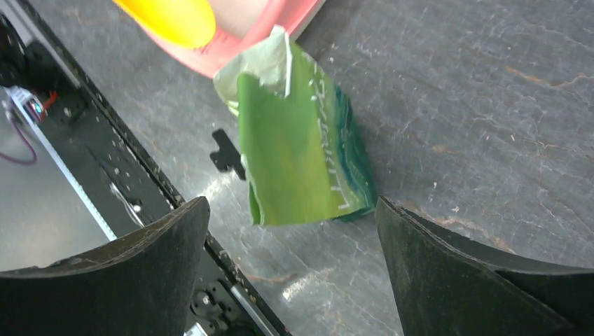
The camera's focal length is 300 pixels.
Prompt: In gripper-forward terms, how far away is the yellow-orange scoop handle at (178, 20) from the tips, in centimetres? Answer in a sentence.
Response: The forward offset of the yellow-orange scoop handle at (178, 20) from the gripper's fingertips along the approach axis is 17.2 centimetres.

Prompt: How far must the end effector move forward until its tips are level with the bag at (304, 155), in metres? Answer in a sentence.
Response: The forward distance from the fingertips along the approach axis to the bag at (304, 155) is 0.096 metres.

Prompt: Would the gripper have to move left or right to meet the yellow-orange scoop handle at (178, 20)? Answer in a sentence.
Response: Relative to my fingers, the yellow-orange scoop handle at (178, 20) is on my left.

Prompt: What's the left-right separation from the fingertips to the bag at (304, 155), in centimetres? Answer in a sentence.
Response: The left/right displacement of the bag at (304, 155) relative to the tool tip is 1.0 centimetres to the right.

